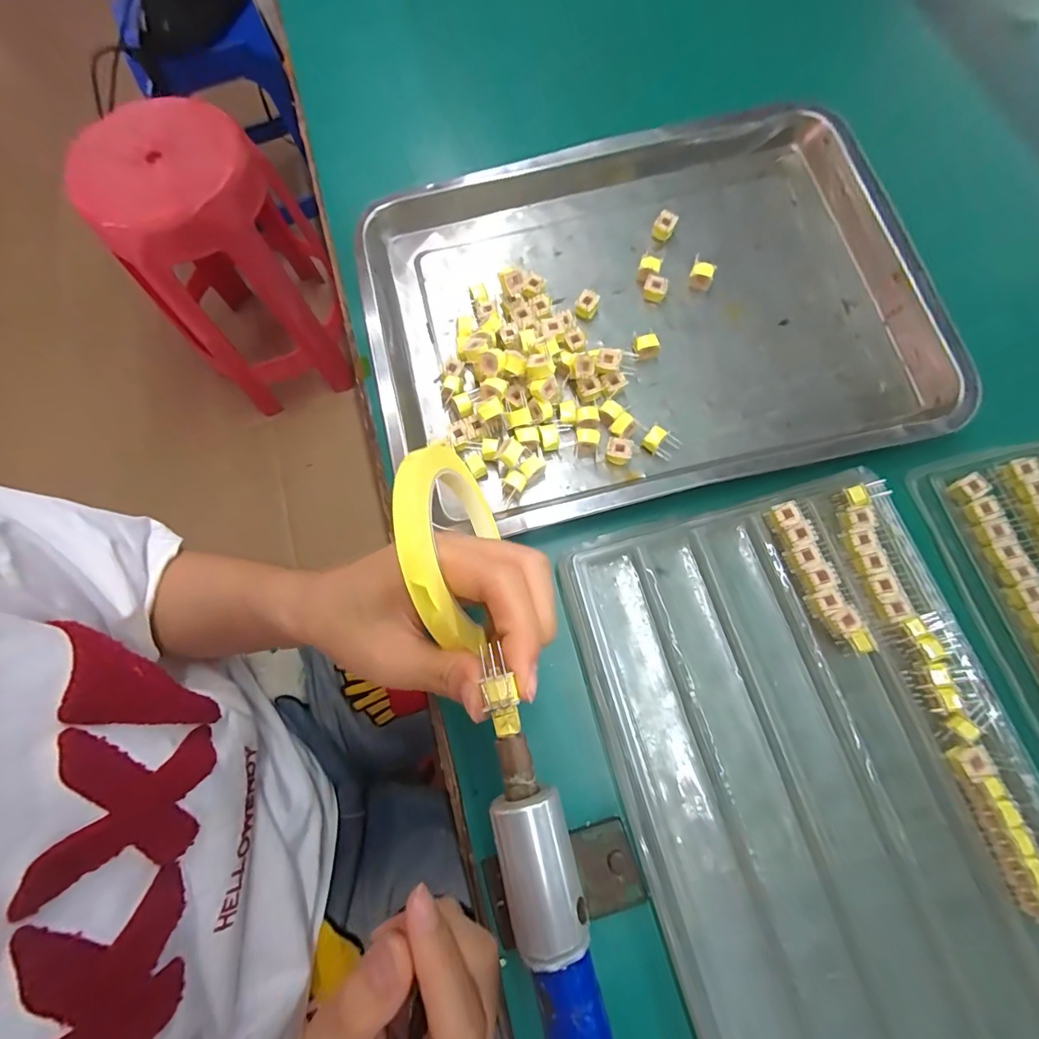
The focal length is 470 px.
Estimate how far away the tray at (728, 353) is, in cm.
34.0
